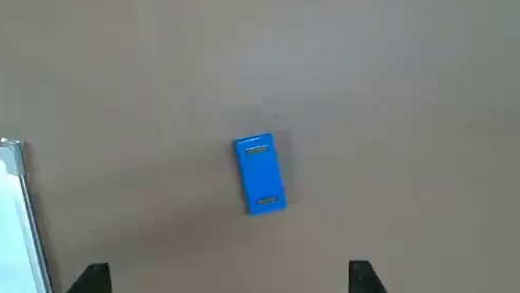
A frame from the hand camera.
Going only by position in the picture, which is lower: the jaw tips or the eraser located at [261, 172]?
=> The jaw tips
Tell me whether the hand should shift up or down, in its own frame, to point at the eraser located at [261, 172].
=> Down
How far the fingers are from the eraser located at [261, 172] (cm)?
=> About 40.1cm
